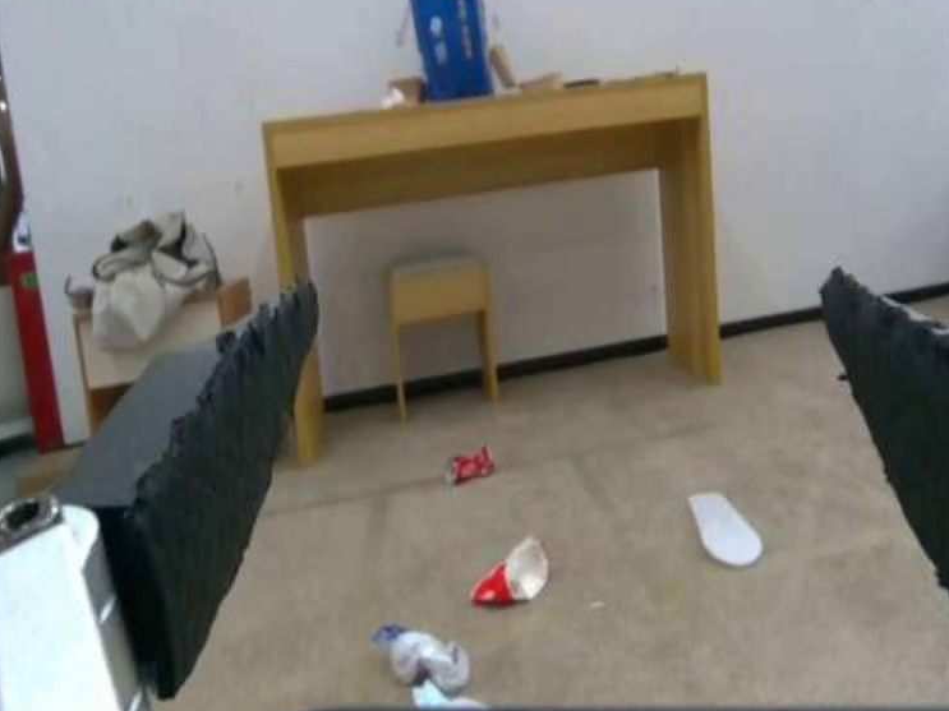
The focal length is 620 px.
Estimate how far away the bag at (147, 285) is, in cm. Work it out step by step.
True size ≈ 27.2 cm
Opposite edges: (112, 241), (170, 314)
Apparent size = √((170 − 112)² + (314 − 241)²) = 93 px
Depth = focal length × true size / apparent size = 620 × 27.2 / 93 = 181.3 cm
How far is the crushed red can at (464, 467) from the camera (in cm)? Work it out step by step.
True size ≈ 13.1 cm
Opposite edges: (446, 474), (493, 458)
Apparent size = √((493 − 446)² + (474 − 458)²) = 50 px
Depth = focal length × true size / apparent size = 620 × 13.1 / 50 = 162.4 cm
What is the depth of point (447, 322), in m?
2.37
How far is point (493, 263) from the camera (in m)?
2.40
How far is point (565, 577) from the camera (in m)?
1.22
